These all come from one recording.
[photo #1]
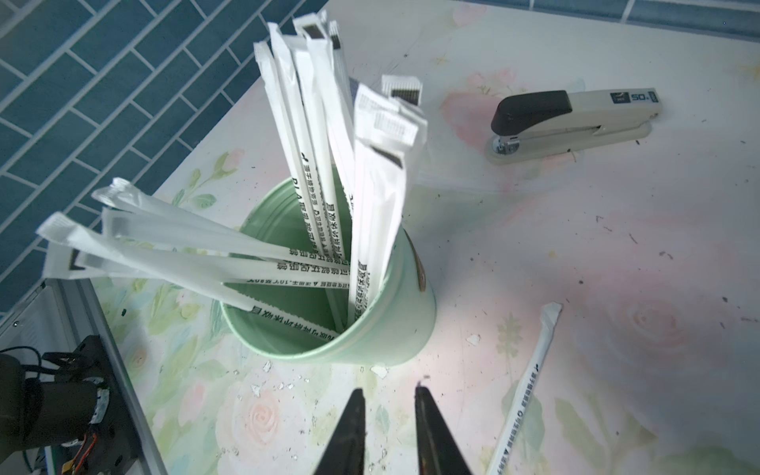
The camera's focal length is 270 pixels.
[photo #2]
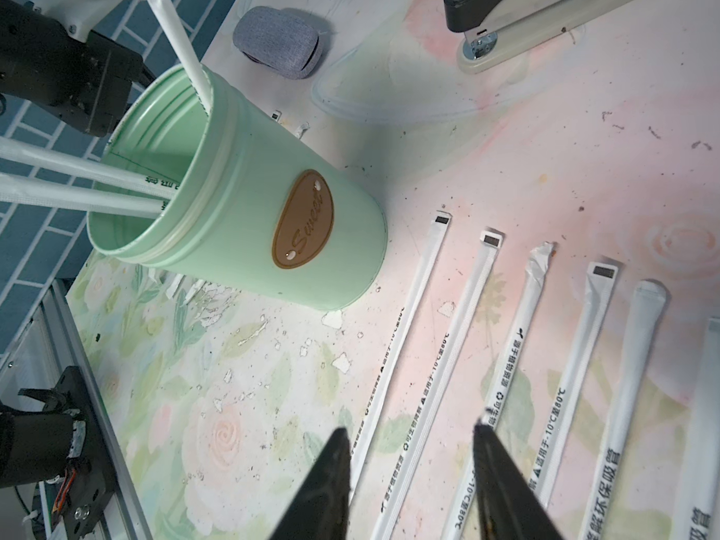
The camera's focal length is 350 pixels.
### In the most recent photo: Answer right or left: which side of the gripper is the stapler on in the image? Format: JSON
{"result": "right"}

